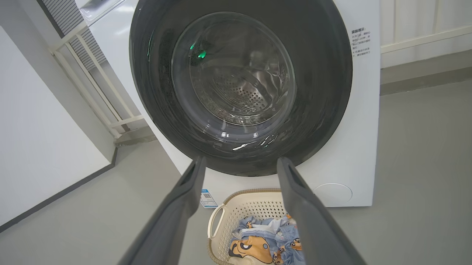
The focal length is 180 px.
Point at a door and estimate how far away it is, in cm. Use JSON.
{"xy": [324, 73], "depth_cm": 31.5}
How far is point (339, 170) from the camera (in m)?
0.463
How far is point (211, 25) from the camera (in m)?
0.366
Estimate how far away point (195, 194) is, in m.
0.085
